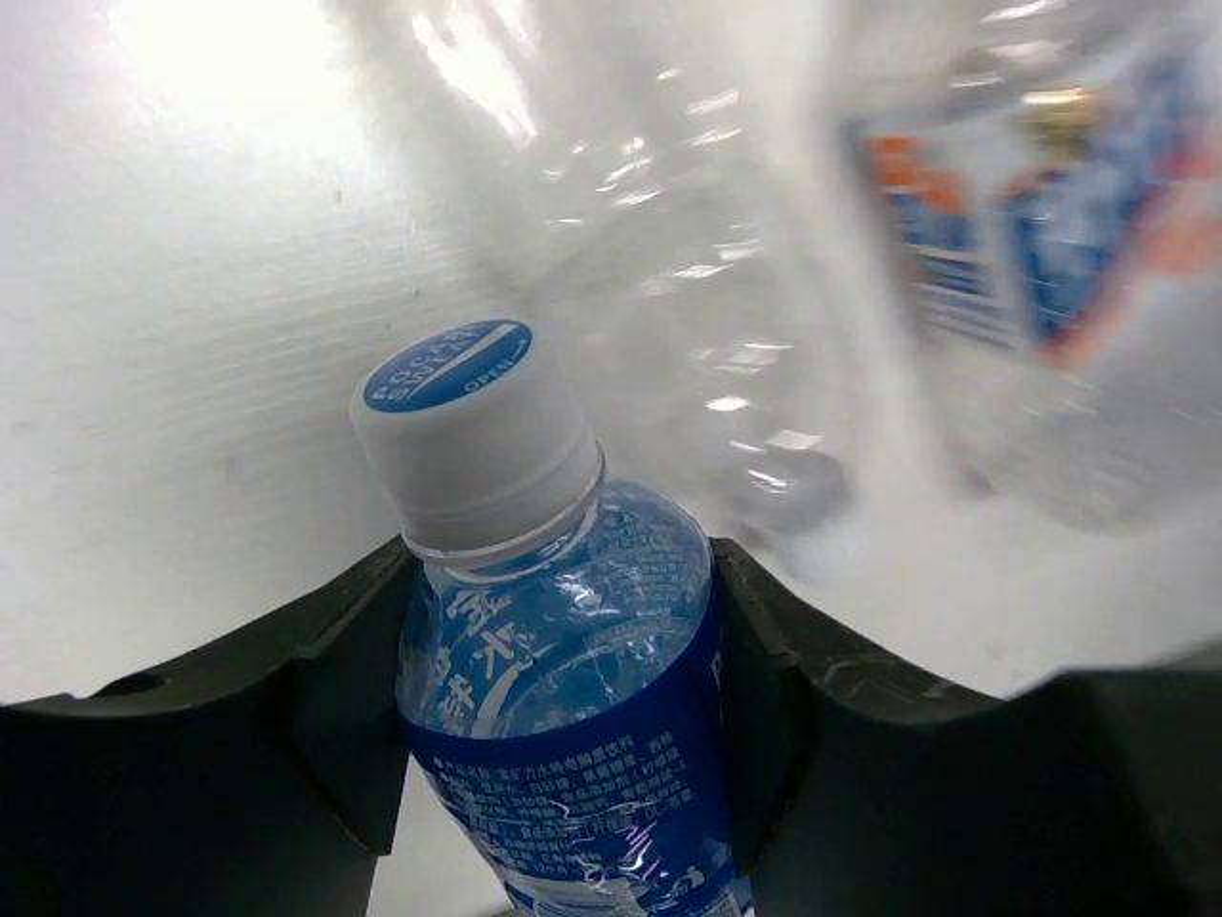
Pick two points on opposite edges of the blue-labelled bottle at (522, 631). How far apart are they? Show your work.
Real size ≈ 5.2 cm
Edge pixels: (401, 651), (716, 601)
Apparent size = √((716 - 401)² + (651 - 601)²) = 319 px
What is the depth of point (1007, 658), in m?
0.321
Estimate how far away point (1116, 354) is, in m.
0.193
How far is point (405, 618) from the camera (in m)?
0.125
